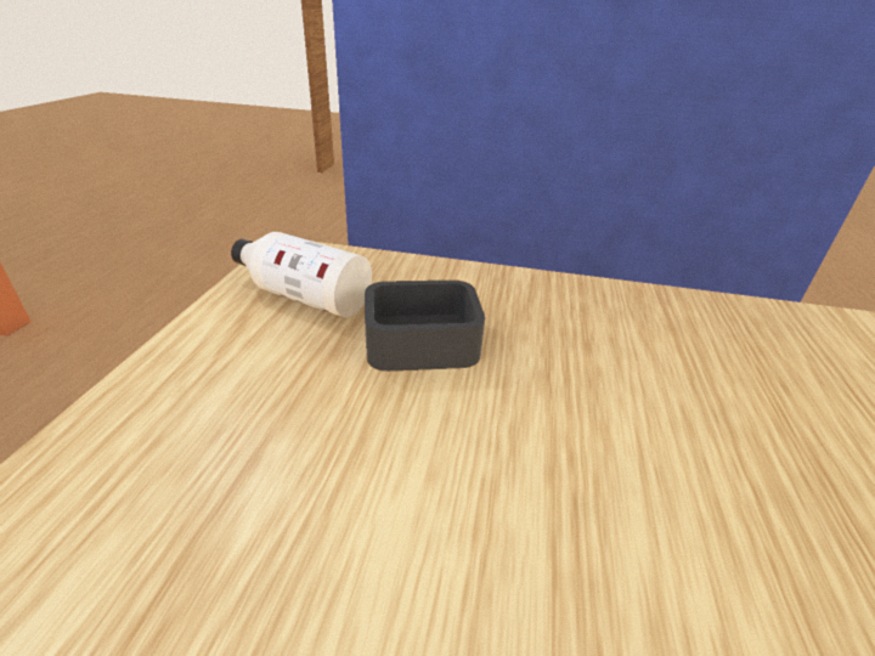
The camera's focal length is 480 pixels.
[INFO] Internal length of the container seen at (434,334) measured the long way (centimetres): 9.4
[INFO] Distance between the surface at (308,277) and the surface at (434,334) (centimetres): 15.2
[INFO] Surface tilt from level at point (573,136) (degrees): 90
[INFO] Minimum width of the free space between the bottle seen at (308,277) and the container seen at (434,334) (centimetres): 2.4
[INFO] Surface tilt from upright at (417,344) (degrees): 0
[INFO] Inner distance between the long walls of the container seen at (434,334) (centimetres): 7.2
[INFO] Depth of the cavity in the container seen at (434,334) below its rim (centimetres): 3.7
